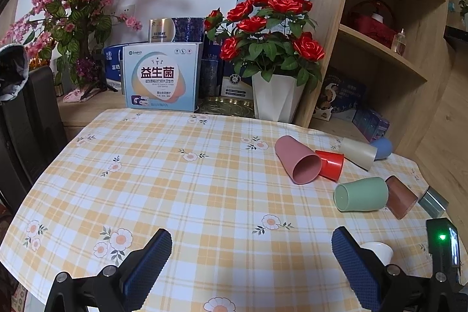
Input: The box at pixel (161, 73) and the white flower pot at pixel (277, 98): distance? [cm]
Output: Around 38 centimeters.
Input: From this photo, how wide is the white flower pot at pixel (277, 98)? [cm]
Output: roughly 14 centimeters
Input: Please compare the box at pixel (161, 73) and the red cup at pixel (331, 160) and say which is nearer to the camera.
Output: The red cup is closer to the camera.
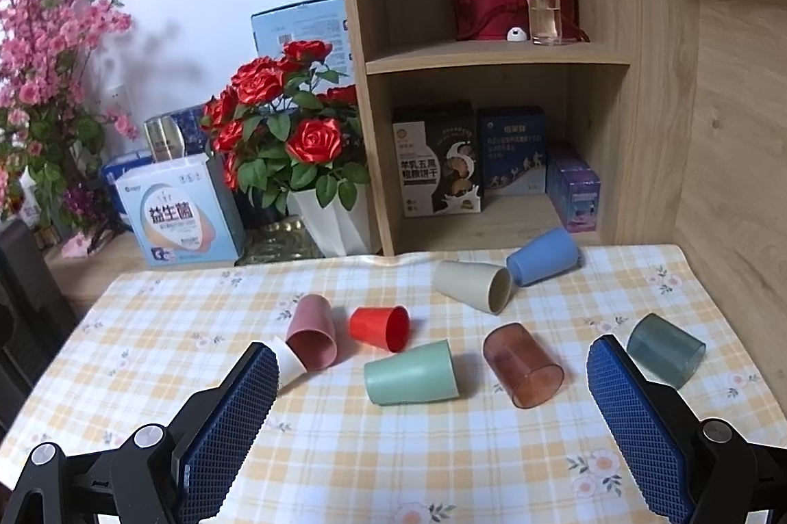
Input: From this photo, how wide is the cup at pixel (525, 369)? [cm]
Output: roughly 6 centimeters
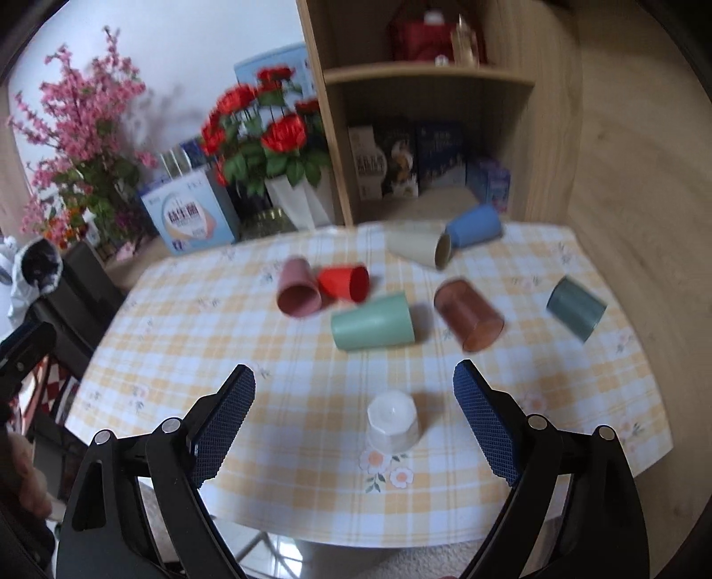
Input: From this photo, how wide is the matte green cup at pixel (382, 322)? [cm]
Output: roughly 6 centimeters
